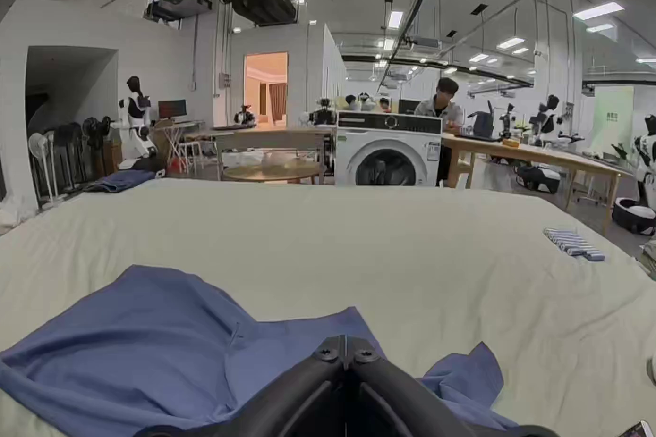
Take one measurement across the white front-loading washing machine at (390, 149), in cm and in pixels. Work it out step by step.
True size ≈ 58.1 cm
Opposite edges: (336, 147), (439, 152)
Size in the image = √((439 − 336)² + (152 − 147)²) = 103 px
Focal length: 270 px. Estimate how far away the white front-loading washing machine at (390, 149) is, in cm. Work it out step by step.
Depth = focal length × true size ÷ size in the image = 270 × 58.1 ÷ 103 = 152.3 cm
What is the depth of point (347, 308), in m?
0.364
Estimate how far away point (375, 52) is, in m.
7.209
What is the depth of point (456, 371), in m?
0.260
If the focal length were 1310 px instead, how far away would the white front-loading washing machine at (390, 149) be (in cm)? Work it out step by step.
Depth = focal length × true size ÷ size in the image = 1310 × 58.1 ÷ 103 = 738.9 cm
